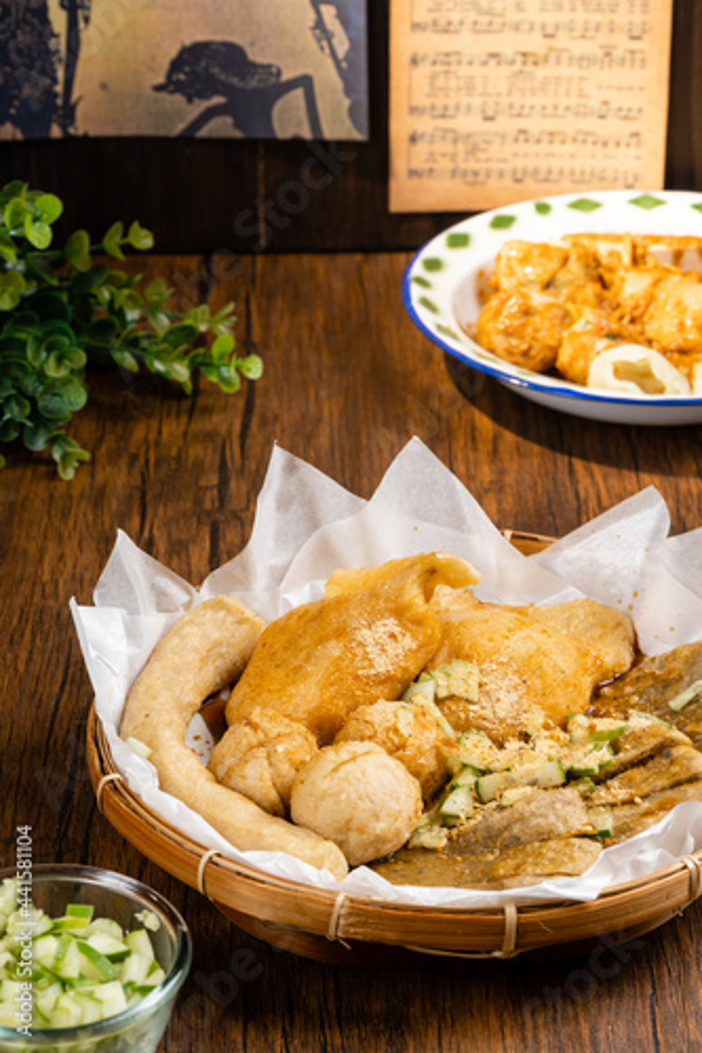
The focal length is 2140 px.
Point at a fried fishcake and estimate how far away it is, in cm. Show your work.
Pixel: (348, 649)
Opposite edges: (228, 723), (473, 569)
Apparent size = sqrt((473 - 228)^2 + (723 - 569)^2) = 289 px
Physical size ≈ 11.0 cm
Depth = focal length * physical size / apparent size = 2140 * 11.0 / 289 = 81.5 cm
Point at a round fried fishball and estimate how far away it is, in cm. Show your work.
Pixel: (357, 799)
Opposite edges: (300, 771), (414, 826)
Apparent size = sqrt((414 - 300)^2 + (826 - 771)^2) = 127 px
Physical size ≈ 4.4 cm
Depth = focal length * physical size / apparent size = 2140 * 4.4 / 127 = 74.1 cm
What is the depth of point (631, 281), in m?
1.133
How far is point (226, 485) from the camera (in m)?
1.055
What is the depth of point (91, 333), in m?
1.125
